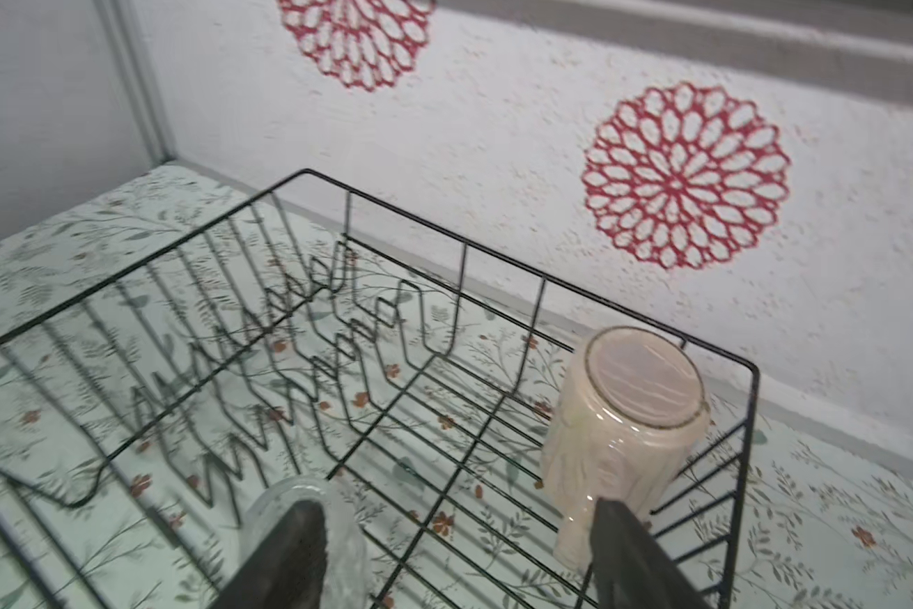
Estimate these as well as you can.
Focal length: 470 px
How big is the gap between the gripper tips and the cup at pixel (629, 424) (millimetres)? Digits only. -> 200
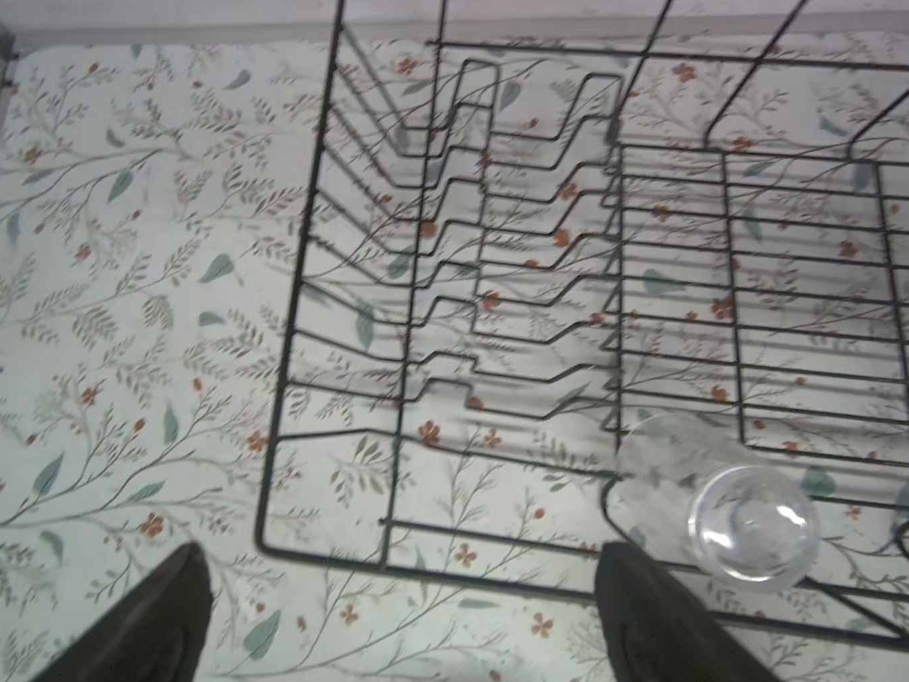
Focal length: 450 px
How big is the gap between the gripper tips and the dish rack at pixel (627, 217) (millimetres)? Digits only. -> 338
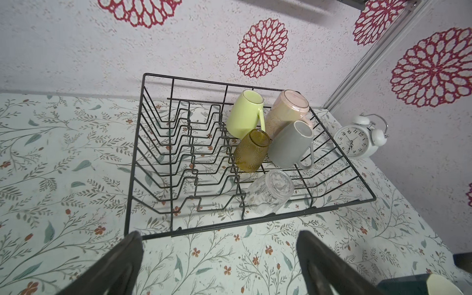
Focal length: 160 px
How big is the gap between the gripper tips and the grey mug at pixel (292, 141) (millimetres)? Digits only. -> 347
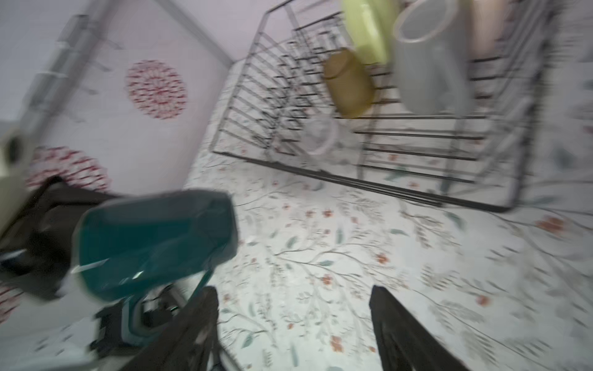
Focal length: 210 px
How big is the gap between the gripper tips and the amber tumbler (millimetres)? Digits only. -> 282
